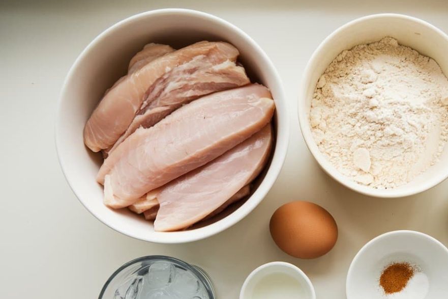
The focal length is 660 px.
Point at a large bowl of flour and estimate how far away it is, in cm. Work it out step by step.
Location: (390, 105)
Endpoints: (335, 32), (443, 179)
Size in pixels = √((443 - 335)² + (179 - 32)²) = 182 px
Actual size ≈ 14.5 cm
Depth = focal length × actual size / size in pixels = 660 × 14.5 / 182 = 52.6 cm
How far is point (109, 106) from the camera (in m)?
0.498
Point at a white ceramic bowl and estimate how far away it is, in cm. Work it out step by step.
Location: (112, 68)
Endpoints: (73, 192), (233, 25)
Size in pixels = √((233 - 73)² + (192 - 25)²) = 231 px
Actual size ≈ 17.2 cm
Depth = focal length × actual size / size in pixels = 660 × 17.2 / 231 = 49.1 cm
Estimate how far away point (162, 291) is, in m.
0.564
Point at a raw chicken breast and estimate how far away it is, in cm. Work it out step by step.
Location: (183, 142)
Endpoints: (104, 187), (269, 93)
Size in pixels = √((269 - 104)² + (187 - 93)²) = 190 px
Actual size ≈ 14.1 cm
Depth = focal length × actual size / size in pixels = 660 × 14.1 / 190 = 49.0 cm
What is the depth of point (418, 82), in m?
0.534
